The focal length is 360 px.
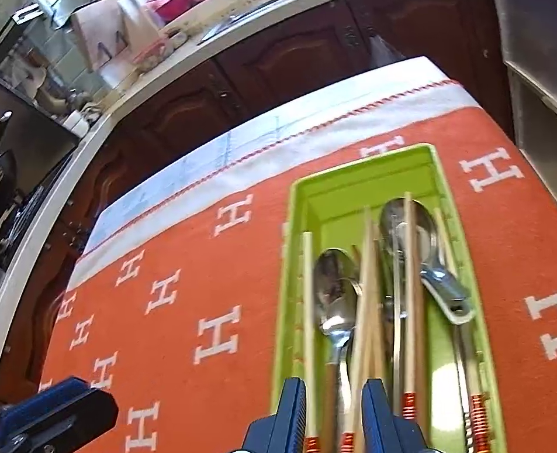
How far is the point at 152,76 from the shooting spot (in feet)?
3.355

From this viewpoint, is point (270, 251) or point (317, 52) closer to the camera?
point (270, 251)

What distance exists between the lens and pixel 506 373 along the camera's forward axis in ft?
0.552

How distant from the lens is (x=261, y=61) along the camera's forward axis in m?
0.918

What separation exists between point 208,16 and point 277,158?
3.903ft

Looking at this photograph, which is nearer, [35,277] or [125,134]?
[35,277]

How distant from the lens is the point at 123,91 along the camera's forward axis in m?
1.149

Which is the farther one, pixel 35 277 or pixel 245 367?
pixel 35 277

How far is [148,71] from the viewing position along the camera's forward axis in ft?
3.912

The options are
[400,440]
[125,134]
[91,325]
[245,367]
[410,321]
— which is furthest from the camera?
[125,134]

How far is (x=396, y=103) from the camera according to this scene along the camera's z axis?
418mm

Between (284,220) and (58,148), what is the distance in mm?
975

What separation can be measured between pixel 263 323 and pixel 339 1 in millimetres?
854

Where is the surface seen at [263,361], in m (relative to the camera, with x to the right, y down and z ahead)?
(-0.013, 0.103, 0.264)

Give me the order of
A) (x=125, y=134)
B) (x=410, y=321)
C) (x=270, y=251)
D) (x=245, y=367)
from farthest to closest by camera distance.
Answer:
(x=125, y=134) > (x=270, y=251) > (x=245, y=367) > (x=410, y=321)

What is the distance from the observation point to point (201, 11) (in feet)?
4.168

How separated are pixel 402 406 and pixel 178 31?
1527mm

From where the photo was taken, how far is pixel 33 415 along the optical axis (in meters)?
0.106

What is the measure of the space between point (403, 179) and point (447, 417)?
0.192m

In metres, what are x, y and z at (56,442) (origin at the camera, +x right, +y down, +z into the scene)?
(-0.094, 0.078, 0.105)

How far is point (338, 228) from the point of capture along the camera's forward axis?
0.315 meters

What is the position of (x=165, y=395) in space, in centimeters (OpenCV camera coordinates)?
(-10.9, 14.8, 29.2)

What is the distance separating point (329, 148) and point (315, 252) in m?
0.166
